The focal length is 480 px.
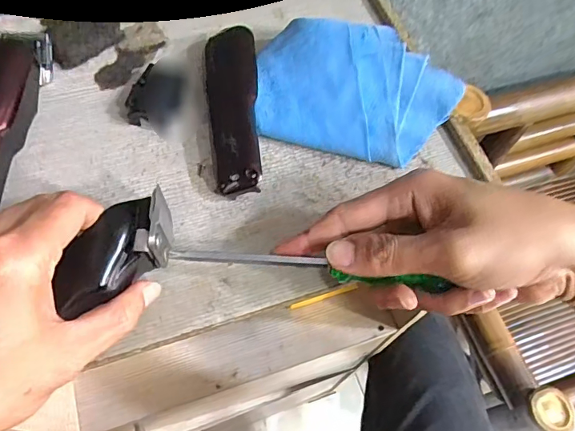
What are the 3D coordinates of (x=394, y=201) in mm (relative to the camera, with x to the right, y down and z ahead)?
(60, -8, 268)

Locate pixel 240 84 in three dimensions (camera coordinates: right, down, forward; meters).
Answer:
(-0.034, -0.095, 0.348)

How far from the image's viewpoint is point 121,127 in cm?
35.8

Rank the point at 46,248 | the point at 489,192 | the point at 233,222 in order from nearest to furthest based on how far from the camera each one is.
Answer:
the point at 46,248
the point at 489,192
the point at 233,222

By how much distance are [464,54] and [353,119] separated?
44.2 cm

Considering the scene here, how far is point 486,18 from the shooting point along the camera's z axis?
647mm

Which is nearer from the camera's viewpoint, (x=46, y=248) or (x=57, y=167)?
(x=46, y=248)

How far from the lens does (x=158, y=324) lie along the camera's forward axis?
0.296 m

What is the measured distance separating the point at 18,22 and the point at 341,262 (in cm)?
33.5

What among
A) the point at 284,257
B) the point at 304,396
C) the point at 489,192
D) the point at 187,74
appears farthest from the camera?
the point at 304,396

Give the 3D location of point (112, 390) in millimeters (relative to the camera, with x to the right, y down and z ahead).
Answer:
(-193, 193, 528)

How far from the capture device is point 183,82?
36.8cm

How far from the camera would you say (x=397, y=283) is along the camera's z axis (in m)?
0.275

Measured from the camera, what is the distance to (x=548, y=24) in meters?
0.695

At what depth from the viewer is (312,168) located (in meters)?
0.352

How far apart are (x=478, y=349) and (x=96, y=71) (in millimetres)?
719

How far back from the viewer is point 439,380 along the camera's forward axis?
0.639 metres

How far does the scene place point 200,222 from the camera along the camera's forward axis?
328mm

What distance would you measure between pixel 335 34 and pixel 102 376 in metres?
0.432

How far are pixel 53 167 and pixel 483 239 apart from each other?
28.5 cm

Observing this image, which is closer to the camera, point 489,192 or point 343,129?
point 489,192

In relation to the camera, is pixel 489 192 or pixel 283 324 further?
pixel 283 324

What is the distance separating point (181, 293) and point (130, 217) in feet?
0.205
